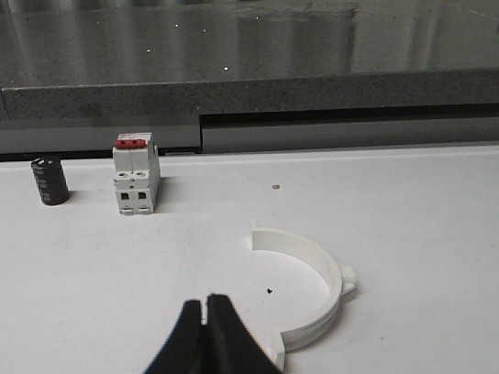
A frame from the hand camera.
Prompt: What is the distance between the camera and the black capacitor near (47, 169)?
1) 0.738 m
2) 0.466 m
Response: 2

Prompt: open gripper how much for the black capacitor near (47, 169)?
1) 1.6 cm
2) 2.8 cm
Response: 2

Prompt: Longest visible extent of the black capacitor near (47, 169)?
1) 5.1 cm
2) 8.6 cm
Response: 1

